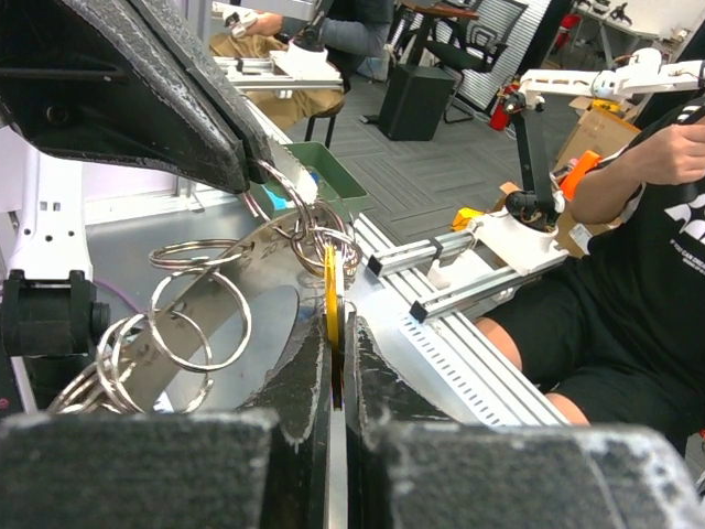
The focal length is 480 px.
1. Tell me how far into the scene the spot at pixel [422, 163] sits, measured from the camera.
3.14 meters.
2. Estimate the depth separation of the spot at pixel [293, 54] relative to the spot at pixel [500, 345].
0.53 meters.
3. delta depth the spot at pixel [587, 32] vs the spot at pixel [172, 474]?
4.33 meters.
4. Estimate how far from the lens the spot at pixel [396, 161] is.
3.06 meters.
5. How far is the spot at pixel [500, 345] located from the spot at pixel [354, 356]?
0.77 meters.
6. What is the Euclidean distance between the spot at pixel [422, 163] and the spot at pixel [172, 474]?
3.22 meters.
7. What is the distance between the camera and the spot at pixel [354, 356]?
0.10 meters.
